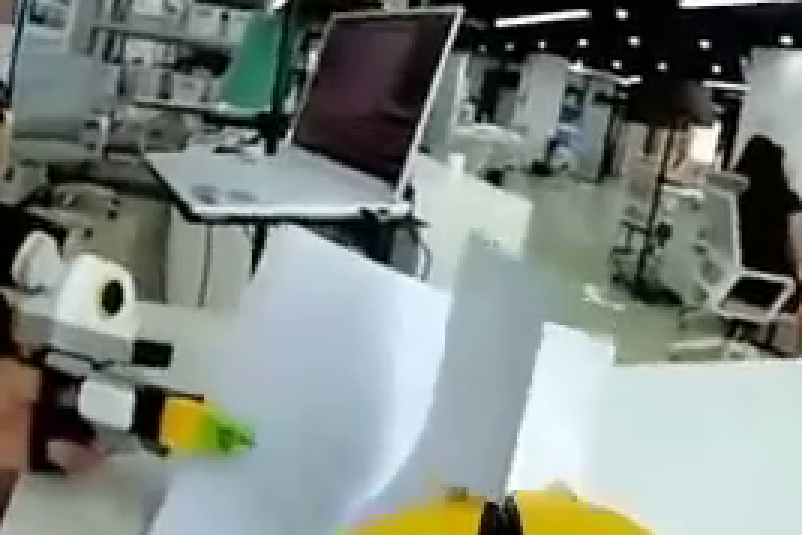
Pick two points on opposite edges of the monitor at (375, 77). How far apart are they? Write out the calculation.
Real size ≈ 21.6 cm
Opposite edges: (345, 163), (399, 13)
Apparent size = √((399 − 345)² + (163 − 13)²) = 159 px
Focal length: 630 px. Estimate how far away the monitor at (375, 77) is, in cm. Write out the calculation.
Distance from the camera = focal length × real size / apparent size = 630 × 21.6 / 159 = 85.6 cm
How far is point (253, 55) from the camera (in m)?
1.446
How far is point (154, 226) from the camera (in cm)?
351.9
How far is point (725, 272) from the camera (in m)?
2.972
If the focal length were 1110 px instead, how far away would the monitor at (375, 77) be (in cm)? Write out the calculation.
Distance from the camera = focal length × real size / apparent size = 1110 × 21.6 / 159 = 150.8 cm
